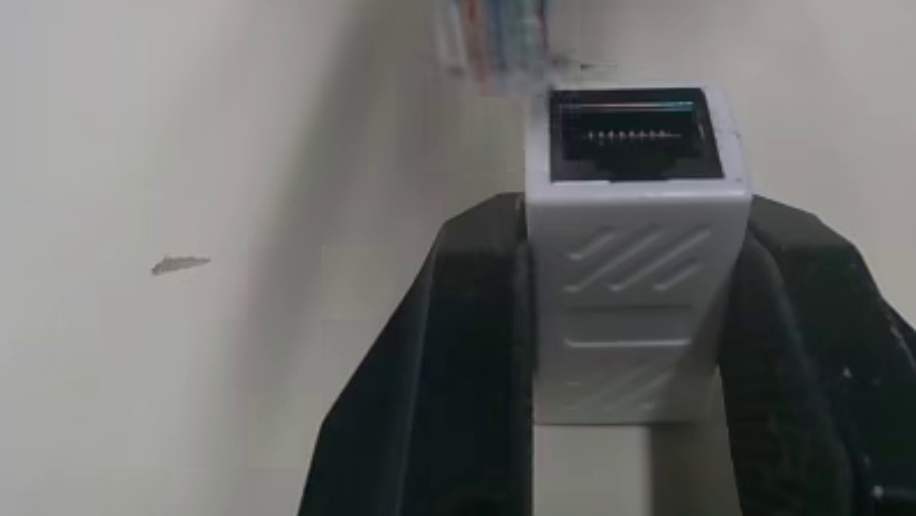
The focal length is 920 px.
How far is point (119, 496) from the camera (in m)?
0.10
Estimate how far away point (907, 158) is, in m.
0.14
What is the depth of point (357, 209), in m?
0.13
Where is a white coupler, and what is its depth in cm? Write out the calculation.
Pixel: (634, 190)
Endpoints: (533, 254), (736, 254)
Size in pixels = 736 - 533 = 203 px
Real size ≈ 1.8 cm
Depth = focal length * real size / size in pixels = 920 * 1.8 / 203 = 8.2 cm
